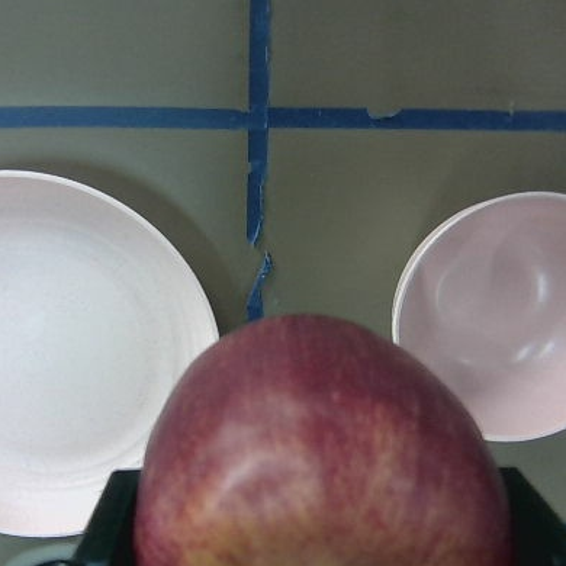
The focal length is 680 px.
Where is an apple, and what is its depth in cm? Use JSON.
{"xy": [321, 521], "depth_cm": 10.6}
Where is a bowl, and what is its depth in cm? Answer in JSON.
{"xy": [18, 322], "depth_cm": 36.0}
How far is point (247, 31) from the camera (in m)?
0.323
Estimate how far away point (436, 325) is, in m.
0.372
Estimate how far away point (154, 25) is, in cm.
32.2
